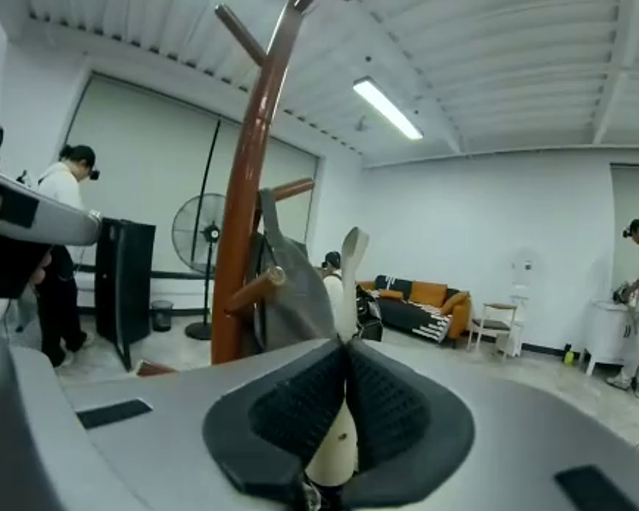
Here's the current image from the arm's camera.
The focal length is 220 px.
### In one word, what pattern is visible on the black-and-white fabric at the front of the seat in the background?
Striped

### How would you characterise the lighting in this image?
The room is brightly lit, with a glowing tube-shaped light fixture on the ceiling.

### Work out how much farther the surface at (203, 118) lies from the camera than the rack at pixel (245, 218) does. I need it in meters.
Around 2.92 meters, I think.

### Along the viewing direction, how far away is the surface at (206, 279)? I need it in meters.
2.82 meters, roughly.

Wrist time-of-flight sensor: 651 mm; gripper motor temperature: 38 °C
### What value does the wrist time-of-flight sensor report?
The wrist time-of-flight sensor reports 651 mm.

### Give me the range from the camera to the surface at (527, 181). I need it in meters.
I'd estimate 2.63 meters.

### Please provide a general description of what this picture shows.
The picture shows a white-walled room seen from above a gripper with dark jaws, with a wooden stand holding a hanging grey item in front, and a standing fan, a sofa, a chair and several people beyond it.

